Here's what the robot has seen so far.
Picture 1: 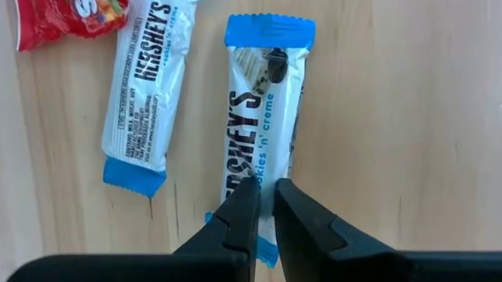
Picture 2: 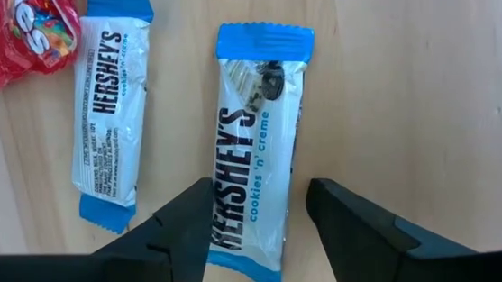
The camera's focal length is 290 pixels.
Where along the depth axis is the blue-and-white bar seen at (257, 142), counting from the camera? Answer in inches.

3.8 in

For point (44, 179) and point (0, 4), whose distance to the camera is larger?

point (44, 179)

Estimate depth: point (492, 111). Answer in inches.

3.4 in

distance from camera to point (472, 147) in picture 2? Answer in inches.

3.5 in

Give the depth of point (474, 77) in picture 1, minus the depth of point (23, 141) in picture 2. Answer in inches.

-1.1 in

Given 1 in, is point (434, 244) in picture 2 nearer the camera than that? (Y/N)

N

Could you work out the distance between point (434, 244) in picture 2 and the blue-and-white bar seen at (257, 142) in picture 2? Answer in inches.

2.2 in

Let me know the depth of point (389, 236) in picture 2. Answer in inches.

2.6 in

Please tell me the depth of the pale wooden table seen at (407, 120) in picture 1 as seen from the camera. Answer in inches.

4.3 in

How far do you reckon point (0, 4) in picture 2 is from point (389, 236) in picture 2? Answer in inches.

6.1 in

